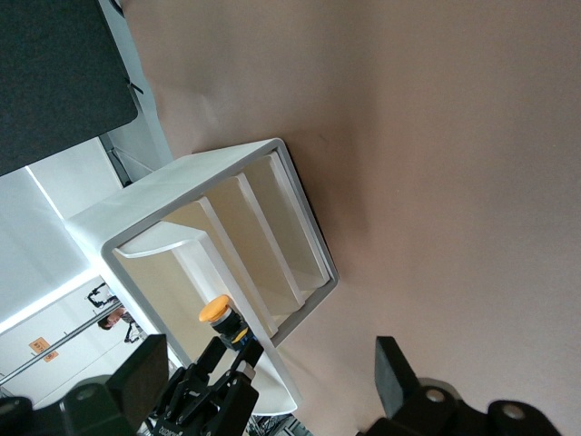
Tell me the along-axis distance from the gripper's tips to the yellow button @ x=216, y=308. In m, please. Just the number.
0.209
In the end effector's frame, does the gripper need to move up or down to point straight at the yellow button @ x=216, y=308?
down
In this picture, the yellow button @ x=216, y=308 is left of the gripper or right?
left
